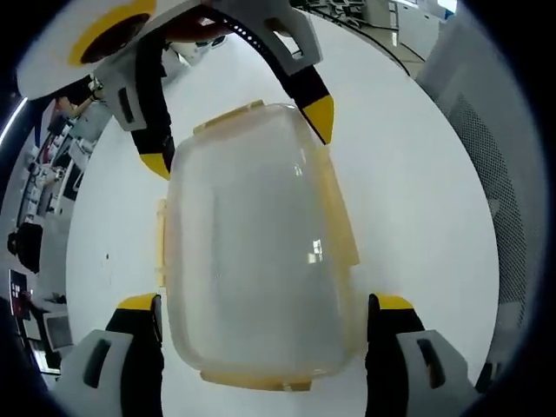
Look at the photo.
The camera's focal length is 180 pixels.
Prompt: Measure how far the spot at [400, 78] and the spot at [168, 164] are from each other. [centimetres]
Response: Somewhere around 32.9 cm.

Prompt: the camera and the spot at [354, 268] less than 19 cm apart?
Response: Yep.

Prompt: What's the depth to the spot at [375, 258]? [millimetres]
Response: Estimated at 128 mm.

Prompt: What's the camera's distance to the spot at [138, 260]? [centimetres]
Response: Roughly 20.8 cm from the viewpoint.

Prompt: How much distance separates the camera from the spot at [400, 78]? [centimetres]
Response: It's roughly 17.5 cm from the lens.

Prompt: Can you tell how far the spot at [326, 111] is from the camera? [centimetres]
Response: Depth: 9.9 cm.

